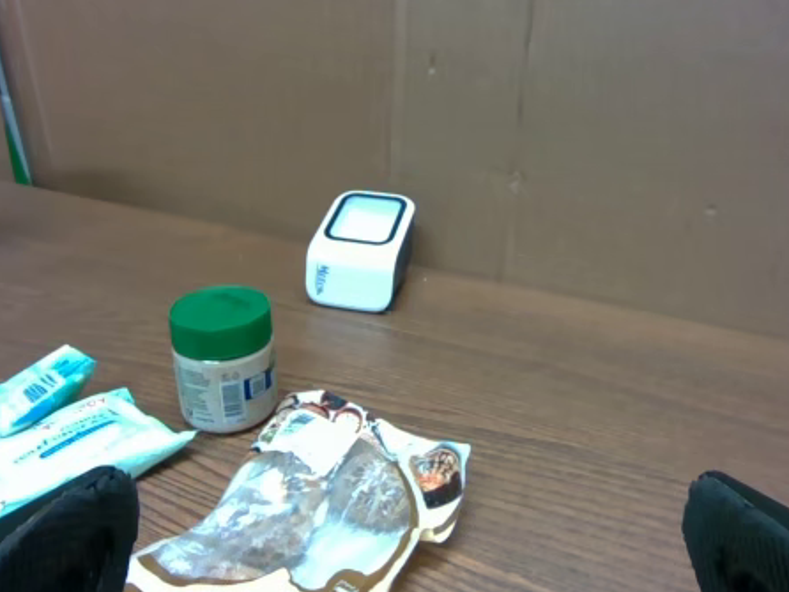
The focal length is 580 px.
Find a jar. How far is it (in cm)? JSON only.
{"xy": [220, 315], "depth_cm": 37.2}
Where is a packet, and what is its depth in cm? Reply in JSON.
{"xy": [94, 433], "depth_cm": 34.4}
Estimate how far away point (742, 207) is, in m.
0.526
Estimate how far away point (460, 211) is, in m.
0.646
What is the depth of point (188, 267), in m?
0.650
